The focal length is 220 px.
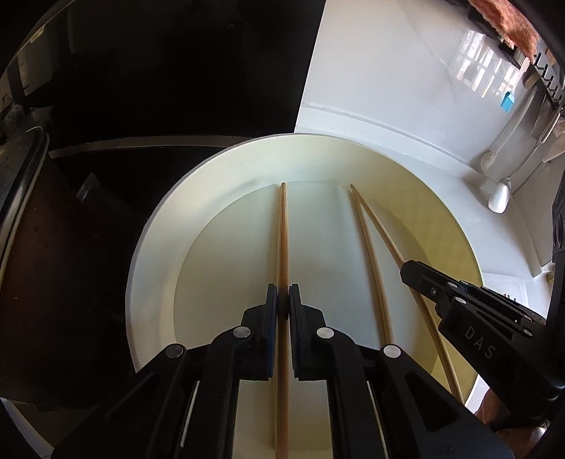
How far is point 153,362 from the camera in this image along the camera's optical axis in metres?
0.06

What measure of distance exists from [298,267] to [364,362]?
4.63 inches

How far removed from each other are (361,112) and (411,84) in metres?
0.11

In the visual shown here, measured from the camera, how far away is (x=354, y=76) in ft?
0.82

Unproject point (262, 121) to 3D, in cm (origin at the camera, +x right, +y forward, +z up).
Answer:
(-2.7, 25.5, 14.9)

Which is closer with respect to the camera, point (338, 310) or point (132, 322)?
point (132, 322)

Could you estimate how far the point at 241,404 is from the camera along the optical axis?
118 millimetres

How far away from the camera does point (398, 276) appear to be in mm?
190

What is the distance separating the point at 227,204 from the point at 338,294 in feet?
0.42

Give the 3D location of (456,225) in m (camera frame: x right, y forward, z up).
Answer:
(0.178, 0.170, 0.011)

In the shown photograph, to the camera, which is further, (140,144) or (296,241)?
(140,144)

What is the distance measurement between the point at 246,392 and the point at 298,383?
0.127 ft

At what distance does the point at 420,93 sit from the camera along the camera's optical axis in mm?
250

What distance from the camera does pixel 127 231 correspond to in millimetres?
146

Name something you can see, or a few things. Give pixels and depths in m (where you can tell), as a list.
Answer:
- dark glass cooktop [141,88]
- wide white bowl [159,226]: 0.124 m

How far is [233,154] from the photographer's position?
162mm

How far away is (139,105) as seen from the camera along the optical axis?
0.698ft

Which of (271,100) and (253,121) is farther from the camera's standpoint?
(253,121)
